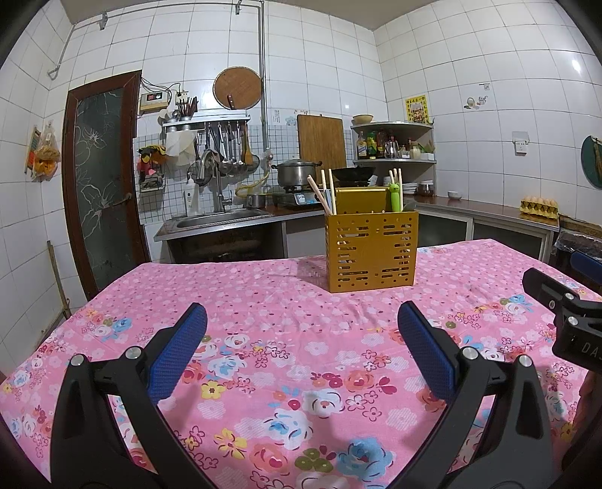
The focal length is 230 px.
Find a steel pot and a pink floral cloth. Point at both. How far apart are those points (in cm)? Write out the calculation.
Steel pot: pixel (293, 172), depth: about 133.9 cm
Pink floral cloth: pixel (301, 388), depth: about 18.8 cm
Gap across the image: about 54.1 cm
Depth gap = 133.9 - 18.8 = 115.1 cm
Straight-line distance = sqrt(gap across the image^2 + depth gap^2) = sqrt(54.1^2 + 115.1^2) = 127.2 cm
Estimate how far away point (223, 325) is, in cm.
29.1
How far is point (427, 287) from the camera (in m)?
0.34
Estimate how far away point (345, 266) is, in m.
0.37
